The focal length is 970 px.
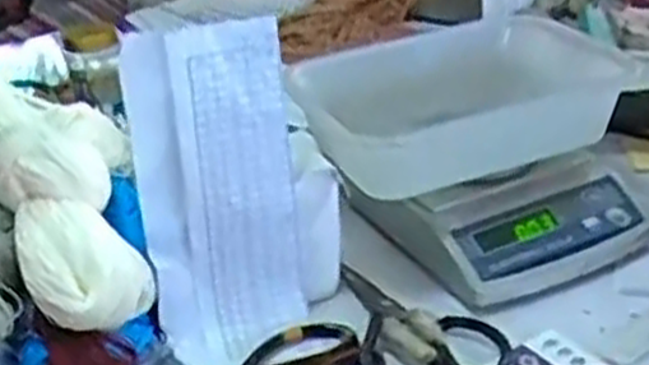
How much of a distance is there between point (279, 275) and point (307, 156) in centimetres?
9.8

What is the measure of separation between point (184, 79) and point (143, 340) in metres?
0.189

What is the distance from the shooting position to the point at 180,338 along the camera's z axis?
747mm

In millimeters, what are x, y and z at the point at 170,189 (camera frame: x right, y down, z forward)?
(-116, 5, 731)

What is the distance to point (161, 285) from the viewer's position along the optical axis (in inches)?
29.16

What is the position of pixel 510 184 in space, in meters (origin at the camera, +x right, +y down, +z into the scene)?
(0.157, 0.002, 0.824)

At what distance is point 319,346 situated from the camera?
2.463 feet

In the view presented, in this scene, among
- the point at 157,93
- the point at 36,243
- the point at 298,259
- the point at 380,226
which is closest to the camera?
the point at 36,243

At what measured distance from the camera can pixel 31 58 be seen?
1.369 meters

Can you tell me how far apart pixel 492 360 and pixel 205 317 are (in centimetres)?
22.2

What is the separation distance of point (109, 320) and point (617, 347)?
372mm

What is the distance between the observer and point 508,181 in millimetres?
824

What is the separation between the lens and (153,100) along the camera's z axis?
705 mm

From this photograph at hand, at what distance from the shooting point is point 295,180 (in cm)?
77.2

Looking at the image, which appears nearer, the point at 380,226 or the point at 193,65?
the point at 193,65

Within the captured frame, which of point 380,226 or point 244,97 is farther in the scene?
point 380,226

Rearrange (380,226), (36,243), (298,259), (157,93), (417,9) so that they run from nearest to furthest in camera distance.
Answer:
(36,243) < (157,93) < (298,259) < (380,226) < (417,9)

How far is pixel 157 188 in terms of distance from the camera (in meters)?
0.728

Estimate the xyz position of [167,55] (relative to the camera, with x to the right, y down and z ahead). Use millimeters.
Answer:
(-111, -90, 696)

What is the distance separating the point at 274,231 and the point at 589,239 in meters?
0.267

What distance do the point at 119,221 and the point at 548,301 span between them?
1.124 ft

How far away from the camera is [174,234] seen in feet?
2.430

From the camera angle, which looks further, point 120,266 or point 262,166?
point 262,166
